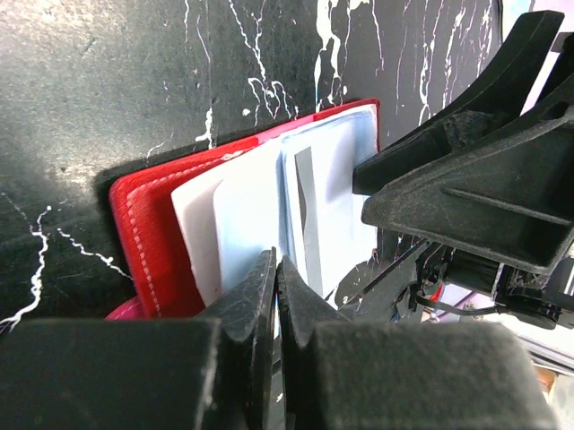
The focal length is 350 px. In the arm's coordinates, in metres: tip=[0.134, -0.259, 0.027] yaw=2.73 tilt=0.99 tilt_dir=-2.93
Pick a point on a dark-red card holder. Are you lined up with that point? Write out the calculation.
Dark-red card holder: pixel (148, 237)
Spot straight below the gripper: (250, 251)
Error right in the image ≈ -0.050 m
Error up in the image ≈ 0.025 m
Image right, in the arm's axes = (cos(yaw), sin(yaw)) = (cos(2.73), sin(2.73)) = (-0.916, 0.400)
Image up, in the arm's axes = (-sin(yaw), cos(yaw)) = (-0.400, -0.916)
Move = error right × image right + error up × image up = -0.050 × (-0.916, 0.400) + 0.025 × (-0.400, -0.916) = (0.036, -0.043) m
Target = tip + move = (0.134, -0.259) + (0.036, -0.043) = (0.170, -0.302) m
Length of the move = √(0.036² + (-0.043)²) = 0.056 m
Lined up (within 0.02 m)? 0.056 ≥ 0.02, so no
